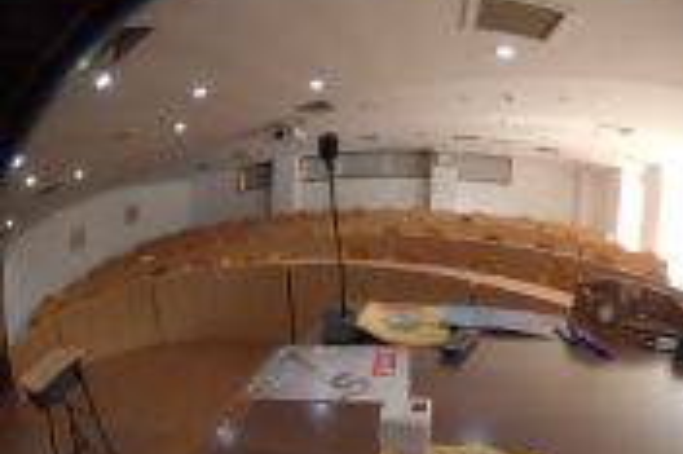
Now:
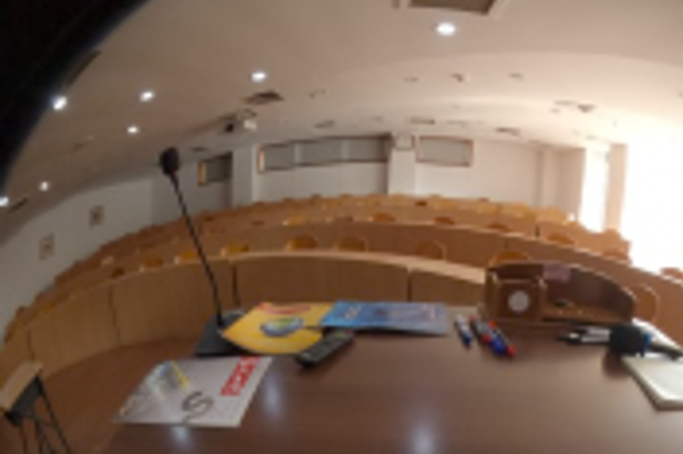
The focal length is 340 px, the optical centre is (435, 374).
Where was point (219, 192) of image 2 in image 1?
[258, 199]
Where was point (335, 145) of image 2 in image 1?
[378, 158]
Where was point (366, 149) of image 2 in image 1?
[409, 164]
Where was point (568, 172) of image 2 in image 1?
[604, 192]
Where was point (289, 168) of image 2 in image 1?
[330, 180]
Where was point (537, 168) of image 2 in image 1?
[575, 187]
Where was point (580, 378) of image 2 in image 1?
[663, 375]
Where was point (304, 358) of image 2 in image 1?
[448, 349]
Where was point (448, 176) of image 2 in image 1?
[489, 193]
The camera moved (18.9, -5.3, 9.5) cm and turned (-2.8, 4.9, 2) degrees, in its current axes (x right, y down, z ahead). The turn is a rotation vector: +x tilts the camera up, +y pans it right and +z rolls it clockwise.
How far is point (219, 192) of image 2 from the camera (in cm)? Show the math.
Same point in image 1: (258, 199)
Lens distortion: too large to triangulate
Depth by eye ≈ 564.8 cm
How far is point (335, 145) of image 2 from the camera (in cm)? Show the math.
Same point in image 1: (378, 158)
Lens distortion: too large to triangulate
Depth by eye ≈ 573.4 cm
